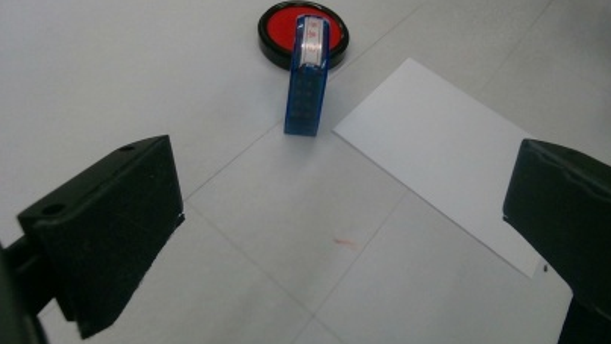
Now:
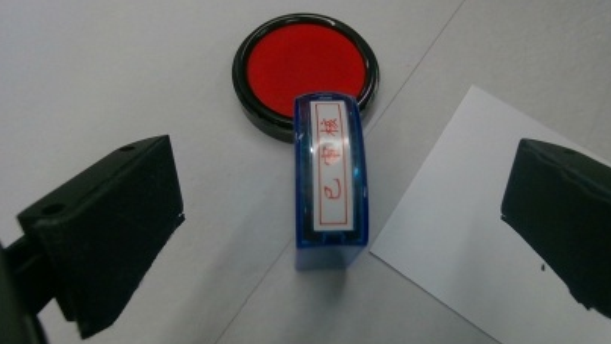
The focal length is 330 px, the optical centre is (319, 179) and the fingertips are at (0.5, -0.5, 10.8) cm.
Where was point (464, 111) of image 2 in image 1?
[401, 71]
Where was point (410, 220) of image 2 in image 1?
[359, 119]
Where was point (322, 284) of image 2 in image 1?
[300, 142]
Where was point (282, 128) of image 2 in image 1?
[284, 58]
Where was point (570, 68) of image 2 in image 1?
[474, 58]
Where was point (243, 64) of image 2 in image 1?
[265, 21]
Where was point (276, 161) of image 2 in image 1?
[278, 79]
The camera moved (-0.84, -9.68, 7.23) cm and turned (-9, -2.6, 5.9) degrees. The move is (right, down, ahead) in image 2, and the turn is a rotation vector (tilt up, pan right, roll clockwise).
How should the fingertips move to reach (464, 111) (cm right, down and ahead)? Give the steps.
In image 1: (401, 71)
Lens distortion: small
Corrected for the turn = (401, 71) rotated by (9, 2.6, -5.9) degrees = (408, -1)
Disparity in y = -1 - 111 = -112 px
Pixels from centre = -1 - 179 = -180 px
Depth = (focal length * move down - pixels from centre * move ahead) / disparity = (330 * (-9.68) - (-180) * 7.23) / (-112) = (-3194.4 - (-1301.4)) / (-112) = -1893 / (-112) = 16.9 cm
Right of the camera = (x - centre x) * depth / focal length = (464 - 319) * 16.9 / 330 = 7.4 cm
Down from the camera = (y - centre y) * depth / focal length = (111 - 179) * 16.9 / 330 = -3.5 cm
From the fingertips = (right, down, depth) - fingertips = (7.4, -3.5, 16.9) - (0.5, -0.5, 10.8) = (6.9, -3.0, 6.1) cm
Between the fingers? no
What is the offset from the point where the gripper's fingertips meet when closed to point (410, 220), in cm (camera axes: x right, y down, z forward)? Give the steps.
In image 1: (359, 119)
Lens distortion: small
Corrected for the turn = (359, 119) rotated by (9, 2.6, -5.9) degrees = (367, 58)
Disparity in y = 58 - 220 = -162 px
Pixels from centre = 58 - 179 = -121 px
Depth = (focal length * move down - pixels from centre * move ahead) / disparity = (330 * (-9.68) - (-121) * 7.23) / (-162) = (-3194.4 - (-874.83)) / (-162) = -2319.57 / (-162) = 14.3 cm
Right of the camera = (x - centre x) * depth / focal length = (410 - 319) * 14.3 / 330 = 3.9 cm
Down from the camera = (y - centre y) * depth / focal length = (220 - 179) * 14.3 / 330 = 1.8 cm
From the fingertips = (right, down, depth) - fingertips = (3.9, 1.8, 14.3) - (0.5, -0.5, 10.8) = (3.4, 2.3, 3.5) cm
Between the fingers? no
